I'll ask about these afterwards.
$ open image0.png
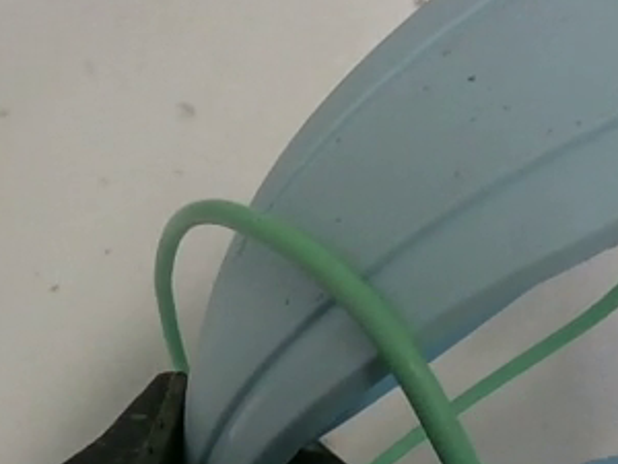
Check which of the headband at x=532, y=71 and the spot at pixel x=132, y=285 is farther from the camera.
spot at pixel x=132, y=285

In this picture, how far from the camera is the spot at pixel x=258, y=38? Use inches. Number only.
13.7

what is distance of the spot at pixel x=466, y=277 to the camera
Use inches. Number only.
3.2

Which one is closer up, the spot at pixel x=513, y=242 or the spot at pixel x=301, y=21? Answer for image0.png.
spot at pixel x=513, y=242

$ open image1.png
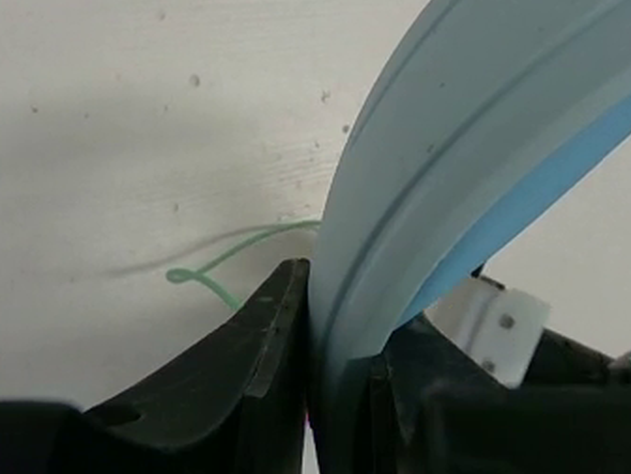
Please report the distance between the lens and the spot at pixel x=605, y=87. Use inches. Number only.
2.8

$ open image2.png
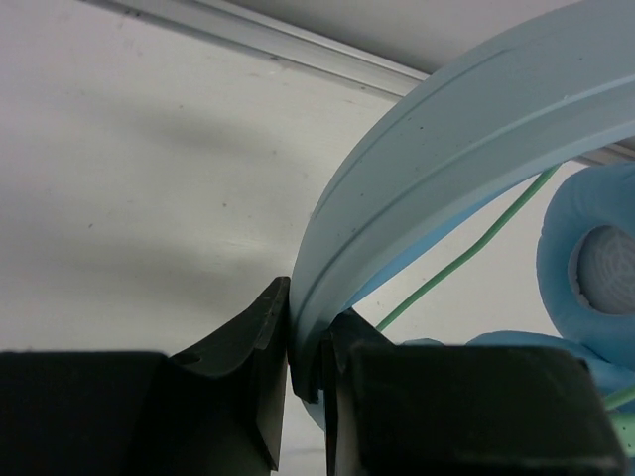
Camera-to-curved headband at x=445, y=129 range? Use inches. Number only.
3.3

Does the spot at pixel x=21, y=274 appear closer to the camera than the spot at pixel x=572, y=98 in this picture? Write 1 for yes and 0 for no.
0

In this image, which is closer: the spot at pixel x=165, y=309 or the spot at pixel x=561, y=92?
spot at pixel x=561, y=92

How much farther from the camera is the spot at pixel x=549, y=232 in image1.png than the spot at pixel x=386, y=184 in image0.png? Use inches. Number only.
18.5

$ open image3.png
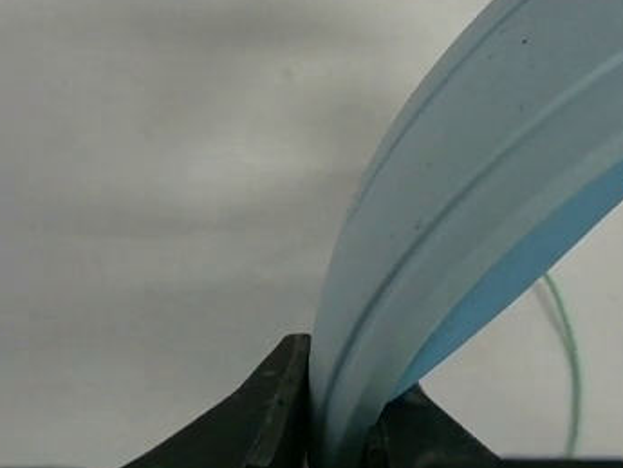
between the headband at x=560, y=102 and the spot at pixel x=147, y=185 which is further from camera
spot at pixel x=147, y=185

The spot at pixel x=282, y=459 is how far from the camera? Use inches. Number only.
3.7

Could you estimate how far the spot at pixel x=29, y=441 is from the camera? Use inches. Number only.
14.1

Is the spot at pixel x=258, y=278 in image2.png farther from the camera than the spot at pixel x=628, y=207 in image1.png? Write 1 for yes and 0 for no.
0

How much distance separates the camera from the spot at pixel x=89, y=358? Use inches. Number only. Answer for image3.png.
14.0

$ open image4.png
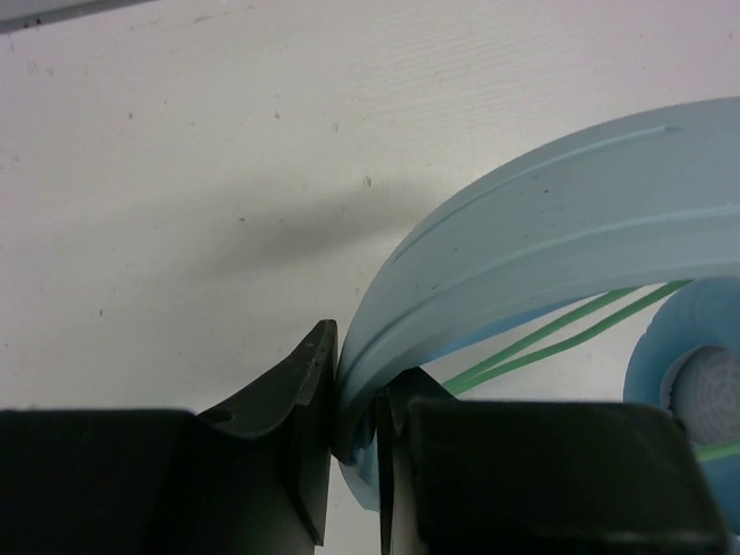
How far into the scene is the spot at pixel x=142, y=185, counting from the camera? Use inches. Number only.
13.1

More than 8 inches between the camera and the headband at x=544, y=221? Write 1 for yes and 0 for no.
0

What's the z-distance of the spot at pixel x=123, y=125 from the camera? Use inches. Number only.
12.9

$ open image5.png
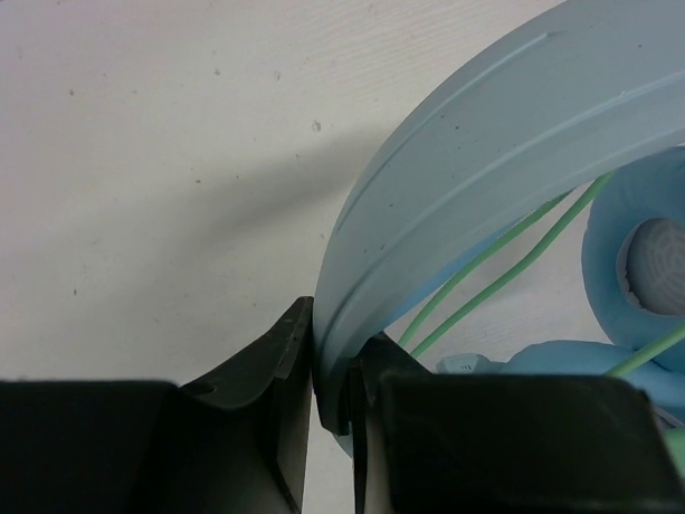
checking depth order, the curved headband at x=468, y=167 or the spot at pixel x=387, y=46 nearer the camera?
curved headband at x=468, y=167

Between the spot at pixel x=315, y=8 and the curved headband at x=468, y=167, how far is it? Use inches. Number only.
11.5

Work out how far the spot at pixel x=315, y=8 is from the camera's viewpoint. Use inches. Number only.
12.4

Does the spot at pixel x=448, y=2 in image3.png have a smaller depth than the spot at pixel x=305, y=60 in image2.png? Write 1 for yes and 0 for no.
1

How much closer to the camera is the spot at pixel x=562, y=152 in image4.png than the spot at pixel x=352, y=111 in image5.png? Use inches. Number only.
9.3

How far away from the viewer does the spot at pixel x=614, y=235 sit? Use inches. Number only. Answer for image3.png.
16.1

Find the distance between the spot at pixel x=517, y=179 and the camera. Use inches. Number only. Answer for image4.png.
3.6

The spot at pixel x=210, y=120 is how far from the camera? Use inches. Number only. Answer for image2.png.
15.8

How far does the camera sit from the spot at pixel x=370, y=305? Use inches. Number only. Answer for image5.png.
3.6

